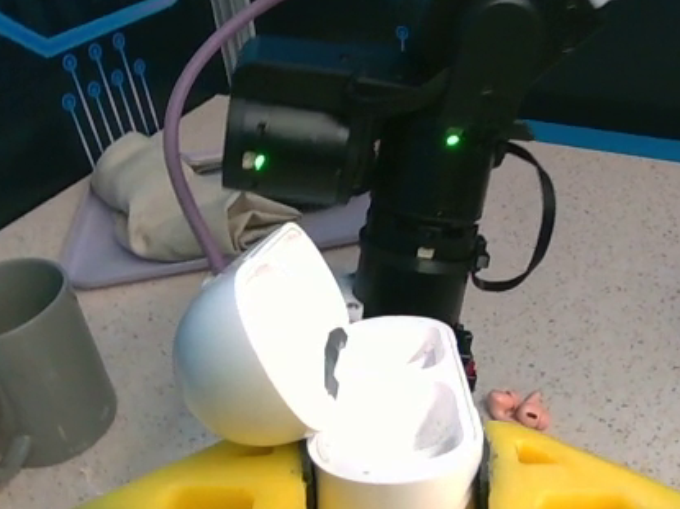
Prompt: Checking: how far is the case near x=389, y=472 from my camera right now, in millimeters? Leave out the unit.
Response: 68

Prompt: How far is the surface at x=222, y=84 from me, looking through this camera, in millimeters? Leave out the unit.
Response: 930

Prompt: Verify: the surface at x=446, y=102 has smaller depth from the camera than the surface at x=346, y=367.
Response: No.

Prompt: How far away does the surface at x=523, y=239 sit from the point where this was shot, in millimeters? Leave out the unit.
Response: 571

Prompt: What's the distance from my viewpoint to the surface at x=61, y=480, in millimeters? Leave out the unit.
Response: 426

